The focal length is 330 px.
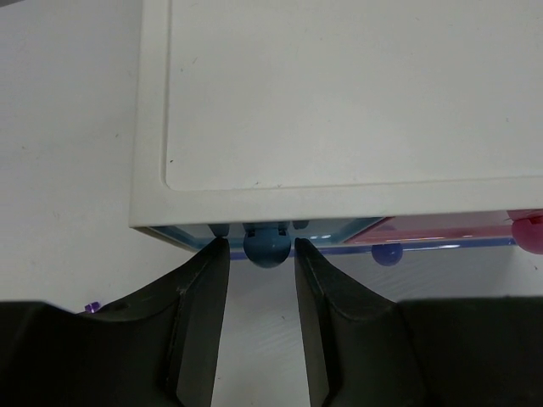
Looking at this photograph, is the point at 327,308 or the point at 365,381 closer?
the point at 365,381

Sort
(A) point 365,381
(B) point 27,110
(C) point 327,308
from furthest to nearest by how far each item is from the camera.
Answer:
(B) point 27,110
(C) point 327,308
(A) point 365,381

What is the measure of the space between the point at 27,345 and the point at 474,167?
4.17 inches

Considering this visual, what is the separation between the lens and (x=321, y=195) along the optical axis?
0.09 metres

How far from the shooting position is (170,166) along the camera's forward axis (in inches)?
3.73

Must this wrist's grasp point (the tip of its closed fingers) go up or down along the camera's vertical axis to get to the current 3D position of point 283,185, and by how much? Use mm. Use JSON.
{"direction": "up", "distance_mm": 23}

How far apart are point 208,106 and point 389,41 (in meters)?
0.06

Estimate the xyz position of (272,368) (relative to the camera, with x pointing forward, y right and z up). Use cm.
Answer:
(22.9, -0.1, -11.1)

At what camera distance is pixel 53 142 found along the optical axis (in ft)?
0.88

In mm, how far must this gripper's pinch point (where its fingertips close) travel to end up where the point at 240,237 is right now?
10

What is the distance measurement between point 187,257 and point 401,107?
191 mm

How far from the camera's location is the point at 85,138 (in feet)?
0.88

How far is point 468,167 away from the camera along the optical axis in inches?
3.72

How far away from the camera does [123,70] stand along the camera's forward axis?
28.3 cm

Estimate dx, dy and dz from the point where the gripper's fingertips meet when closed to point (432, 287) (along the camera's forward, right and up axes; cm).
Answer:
(9.2, 12.2, -4.2)

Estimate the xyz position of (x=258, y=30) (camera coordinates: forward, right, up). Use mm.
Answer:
(105, -5, 56)

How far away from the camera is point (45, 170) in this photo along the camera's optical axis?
26.2 centimetres

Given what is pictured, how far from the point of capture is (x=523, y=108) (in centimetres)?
10.0

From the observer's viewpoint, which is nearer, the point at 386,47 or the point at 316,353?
the point at 316,353

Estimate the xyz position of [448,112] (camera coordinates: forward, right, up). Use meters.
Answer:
(0.098, 0.052, 0.029)

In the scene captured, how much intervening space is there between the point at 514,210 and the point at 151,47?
0.12 meters

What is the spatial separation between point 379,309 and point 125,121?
26.3 cm

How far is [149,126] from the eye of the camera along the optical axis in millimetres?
98

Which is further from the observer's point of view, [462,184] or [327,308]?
[462,184]

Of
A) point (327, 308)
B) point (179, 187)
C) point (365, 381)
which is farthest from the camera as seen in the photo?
point (179, 187)

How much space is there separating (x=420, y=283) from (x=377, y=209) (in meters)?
0.18

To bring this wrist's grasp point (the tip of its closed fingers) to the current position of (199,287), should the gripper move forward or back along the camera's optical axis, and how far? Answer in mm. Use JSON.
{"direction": "back", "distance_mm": 59}
